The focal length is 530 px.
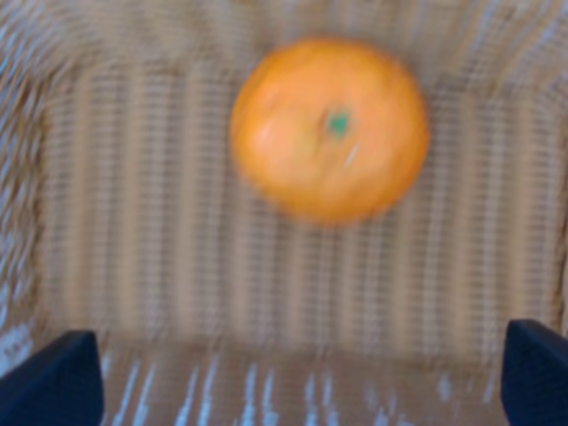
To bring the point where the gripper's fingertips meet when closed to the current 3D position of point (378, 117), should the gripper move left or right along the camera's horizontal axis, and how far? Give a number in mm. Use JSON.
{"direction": "right", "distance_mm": 29}

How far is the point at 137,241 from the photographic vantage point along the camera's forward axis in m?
0.240

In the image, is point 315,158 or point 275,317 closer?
point 315,158

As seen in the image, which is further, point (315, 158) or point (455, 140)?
point (455, 140)

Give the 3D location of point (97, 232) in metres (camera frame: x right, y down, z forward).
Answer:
(-0.083, 0.008, 0.241)

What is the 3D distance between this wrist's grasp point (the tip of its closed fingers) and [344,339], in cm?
12.2

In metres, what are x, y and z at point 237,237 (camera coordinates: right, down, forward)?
(-0.021, 0.010, 0.239)

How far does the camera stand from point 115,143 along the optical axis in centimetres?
24.1

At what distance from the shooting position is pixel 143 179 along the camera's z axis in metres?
0.241

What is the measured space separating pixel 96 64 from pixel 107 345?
0.125 m

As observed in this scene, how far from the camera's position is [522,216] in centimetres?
23.8

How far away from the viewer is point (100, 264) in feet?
0.789

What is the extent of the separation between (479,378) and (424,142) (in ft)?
0.359

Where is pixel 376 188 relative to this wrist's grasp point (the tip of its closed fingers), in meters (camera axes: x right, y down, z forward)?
(0.029, -0.040, 0.071)

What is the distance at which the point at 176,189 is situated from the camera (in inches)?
9.46

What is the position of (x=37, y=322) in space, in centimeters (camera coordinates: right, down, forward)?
(-10.8, 4.7, 23.7)

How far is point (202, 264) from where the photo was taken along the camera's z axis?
0.785ft

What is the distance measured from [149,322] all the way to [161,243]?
0.035 meters

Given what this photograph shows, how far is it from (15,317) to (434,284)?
0.182 m

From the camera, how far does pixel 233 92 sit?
240 millimetres

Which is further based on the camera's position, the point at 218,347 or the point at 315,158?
the point at 218,347

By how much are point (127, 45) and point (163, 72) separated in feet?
0.062

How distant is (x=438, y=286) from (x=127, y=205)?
0.143m

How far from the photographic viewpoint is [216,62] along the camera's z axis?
238mm

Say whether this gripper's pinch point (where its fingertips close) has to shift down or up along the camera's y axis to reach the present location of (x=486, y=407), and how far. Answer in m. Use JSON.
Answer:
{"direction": "down", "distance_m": 0.049}
